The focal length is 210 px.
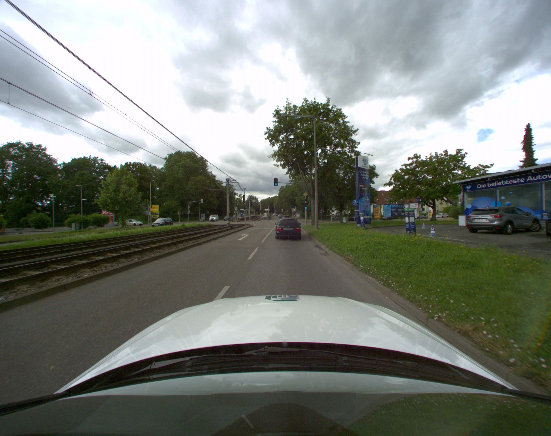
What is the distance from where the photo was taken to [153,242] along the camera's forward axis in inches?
450

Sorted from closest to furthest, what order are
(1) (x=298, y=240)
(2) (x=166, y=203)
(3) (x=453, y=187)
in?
(1) (x=298, y=240), (3) (x=453, y=187), (2) (x=166, y=203)

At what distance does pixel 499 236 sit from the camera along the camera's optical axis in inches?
429

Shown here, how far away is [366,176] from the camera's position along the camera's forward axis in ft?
72.2

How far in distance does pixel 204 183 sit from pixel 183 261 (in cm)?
7298

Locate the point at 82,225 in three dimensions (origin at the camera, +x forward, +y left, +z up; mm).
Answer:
(28725, 27384, -1162)

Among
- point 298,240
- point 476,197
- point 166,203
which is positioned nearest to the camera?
point 298,240

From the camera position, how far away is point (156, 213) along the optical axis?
54.5 metres

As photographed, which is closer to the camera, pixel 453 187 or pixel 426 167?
pixel 453 187

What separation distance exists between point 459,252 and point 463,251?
775mm

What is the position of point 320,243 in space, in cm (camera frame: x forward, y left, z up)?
(1114, -219, -140)

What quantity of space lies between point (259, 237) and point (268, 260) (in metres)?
7.87

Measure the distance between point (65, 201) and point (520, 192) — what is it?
252 feet

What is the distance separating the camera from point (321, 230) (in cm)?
1781

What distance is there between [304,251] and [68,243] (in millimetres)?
12756

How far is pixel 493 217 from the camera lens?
1206 centimetres

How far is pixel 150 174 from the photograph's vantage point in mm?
67635

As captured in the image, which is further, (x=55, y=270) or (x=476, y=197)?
(x=476, y=197)

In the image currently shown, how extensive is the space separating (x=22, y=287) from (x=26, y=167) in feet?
240

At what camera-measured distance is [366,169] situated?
22.0 metres

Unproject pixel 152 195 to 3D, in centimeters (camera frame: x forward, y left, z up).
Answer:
(6635, 4091, 689)

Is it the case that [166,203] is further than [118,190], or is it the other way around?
[166,203]

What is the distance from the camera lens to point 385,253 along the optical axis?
596 cm
